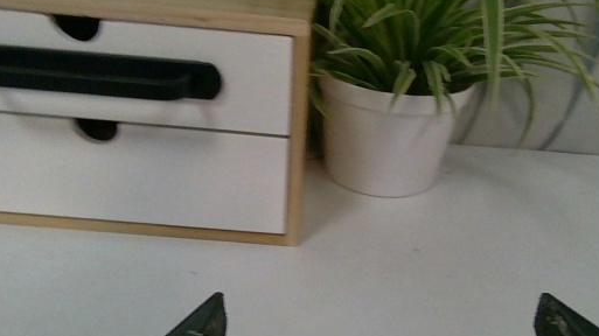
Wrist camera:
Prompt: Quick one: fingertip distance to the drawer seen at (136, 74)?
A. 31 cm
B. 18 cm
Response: A

